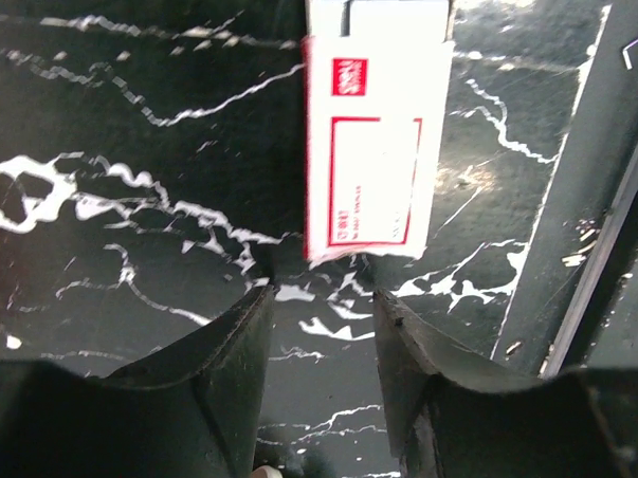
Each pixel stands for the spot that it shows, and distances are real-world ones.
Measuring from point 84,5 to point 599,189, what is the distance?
18.8 centimetres

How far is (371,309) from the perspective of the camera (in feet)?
0.533

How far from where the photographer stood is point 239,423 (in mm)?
101

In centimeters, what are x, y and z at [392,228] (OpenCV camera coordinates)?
(2.4, -0.3, 13.4)

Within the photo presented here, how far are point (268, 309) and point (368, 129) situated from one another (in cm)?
7.0

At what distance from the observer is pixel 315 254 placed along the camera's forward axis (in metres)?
0.137

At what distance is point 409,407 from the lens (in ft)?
0.293

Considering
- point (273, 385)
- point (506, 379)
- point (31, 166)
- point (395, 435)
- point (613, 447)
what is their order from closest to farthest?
1. point (613, 447)
2. point (506, 379)
3. point (395, 435)
4. point (31, 166)
5. point (273, 385)

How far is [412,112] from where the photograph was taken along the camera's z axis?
0.383 ft

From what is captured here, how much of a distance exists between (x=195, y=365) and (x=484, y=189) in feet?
0.362

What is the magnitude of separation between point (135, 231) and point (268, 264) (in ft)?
0.153

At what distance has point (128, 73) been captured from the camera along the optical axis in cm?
11.9

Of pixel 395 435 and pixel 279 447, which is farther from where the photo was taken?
pixel 279 447

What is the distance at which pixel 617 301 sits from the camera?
16.6cm

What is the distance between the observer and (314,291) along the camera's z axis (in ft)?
0.515

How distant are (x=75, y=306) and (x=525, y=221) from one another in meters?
0.169

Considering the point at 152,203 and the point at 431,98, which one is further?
the point at 152,203

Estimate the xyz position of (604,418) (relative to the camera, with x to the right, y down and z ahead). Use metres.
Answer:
(0.023, 0.015, 0.033)

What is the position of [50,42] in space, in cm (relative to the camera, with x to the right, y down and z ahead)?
(-7.4, -5.4, 11.5)

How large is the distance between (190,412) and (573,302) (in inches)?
7.23

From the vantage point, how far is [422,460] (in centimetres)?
7.7

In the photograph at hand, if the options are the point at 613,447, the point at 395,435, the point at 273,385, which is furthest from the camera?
the point at 273,385

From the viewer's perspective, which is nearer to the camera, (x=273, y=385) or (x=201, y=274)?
(x=201, y=274)
